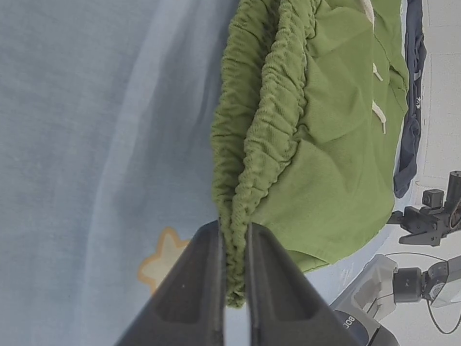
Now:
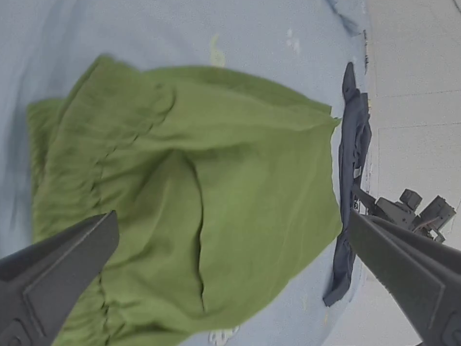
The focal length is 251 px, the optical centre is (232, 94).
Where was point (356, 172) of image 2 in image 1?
[416, 75]
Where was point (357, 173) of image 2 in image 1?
[416, 76]
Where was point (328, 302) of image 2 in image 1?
[397, 185]
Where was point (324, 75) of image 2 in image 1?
out of view
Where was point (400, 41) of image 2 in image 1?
out of view
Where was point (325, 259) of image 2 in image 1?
[398, 130]
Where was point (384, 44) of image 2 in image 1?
out of view
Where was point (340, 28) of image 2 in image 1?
out of view
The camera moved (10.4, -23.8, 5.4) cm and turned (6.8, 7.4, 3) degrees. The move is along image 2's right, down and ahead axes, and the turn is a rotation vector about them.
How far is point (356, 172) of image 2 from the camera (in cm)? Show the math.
Same point in image 1: (416, 75)
Lens distortion: too large to triangulate
Depth by eye ≈ 68.5 cm
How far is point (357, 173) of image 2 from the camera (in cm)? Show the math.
Same point in image 1: (416, 76)
Lens distortion: too large to triangulate
Depth by eye ≈ 68.5 cm
